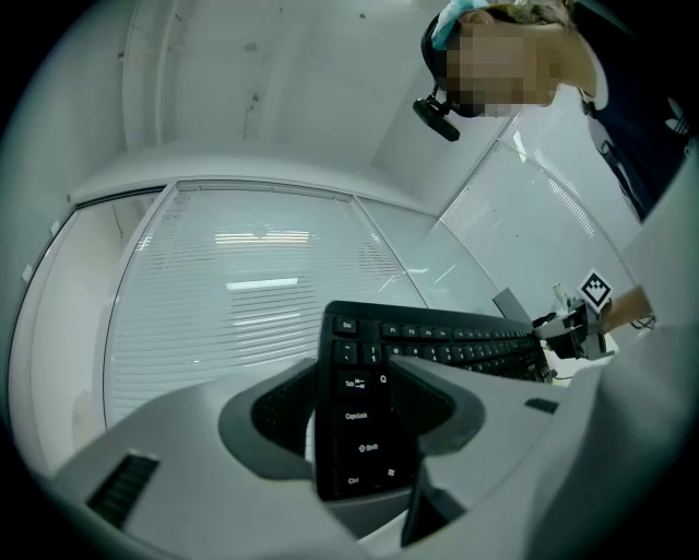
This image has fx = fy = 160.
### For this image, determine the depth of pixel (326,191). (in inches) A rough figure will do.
44 in

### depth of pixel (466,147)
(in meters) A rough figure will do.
1.35 m

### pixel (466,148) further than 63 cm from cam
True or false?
true

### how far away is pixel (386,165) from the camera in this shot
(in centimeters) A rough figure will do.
231 cm

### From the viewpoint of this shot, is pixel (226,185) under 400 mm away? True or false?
false

